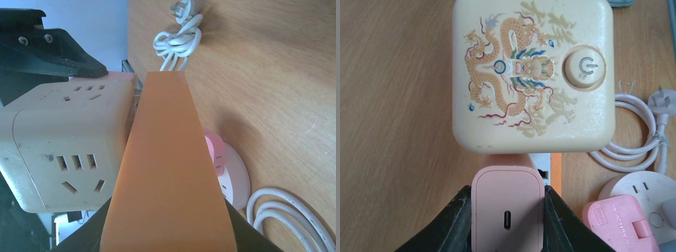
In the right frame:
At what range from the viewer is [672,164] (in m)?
0.259

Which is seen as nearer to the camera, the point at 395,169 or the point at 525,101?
the point at 525,101

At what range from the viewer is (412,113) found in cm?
28.7

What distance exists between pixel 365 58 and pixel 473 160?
24.5cm

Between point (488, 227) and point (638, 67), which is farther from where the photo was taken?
point (638, 67)

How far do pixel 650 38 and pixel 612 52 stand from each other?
35.7 cm

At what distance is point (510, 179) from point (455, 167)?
19.3 cm

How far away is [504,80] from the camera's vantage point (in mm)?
67

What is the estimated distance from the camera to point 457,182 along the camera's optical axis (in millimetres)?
251

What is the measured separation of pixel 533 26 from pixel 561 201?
0.062 metres

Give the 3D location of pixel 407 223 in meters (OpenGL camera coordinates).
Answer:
(-0.114, -0.114, -0.234)

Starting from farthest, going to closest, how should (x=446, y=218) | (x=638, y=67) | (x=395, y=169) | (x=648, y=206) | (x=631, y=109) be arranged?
(x=638, y=67) → (x=631, y=109) → (x=395, y=169) → (x=648, y=206) → (x=446, y=218)

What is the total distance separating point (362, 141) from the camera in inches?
10.69

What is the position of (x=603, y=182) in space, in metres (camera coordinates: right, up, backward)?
(0.119, -0.071, -0.250)

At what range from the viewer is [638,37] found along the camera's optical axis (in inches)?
13.34

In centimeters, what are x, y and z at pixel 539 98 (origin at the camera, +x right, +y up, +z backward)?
(1.1, 0.8, -6.7)

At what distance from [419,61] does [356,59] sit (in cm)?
10.3

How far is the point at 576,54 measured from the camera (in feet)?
0.219

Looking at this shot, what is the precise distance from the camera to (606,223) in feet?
0.630

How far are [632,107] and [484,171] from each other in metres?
0.276

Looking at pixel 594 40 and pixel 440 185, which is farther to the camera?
pixel 440 185

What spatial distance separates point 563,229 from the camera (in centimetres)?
6.1

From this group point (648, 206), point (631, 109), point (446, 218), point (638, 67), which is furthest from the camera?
point (638, 67)
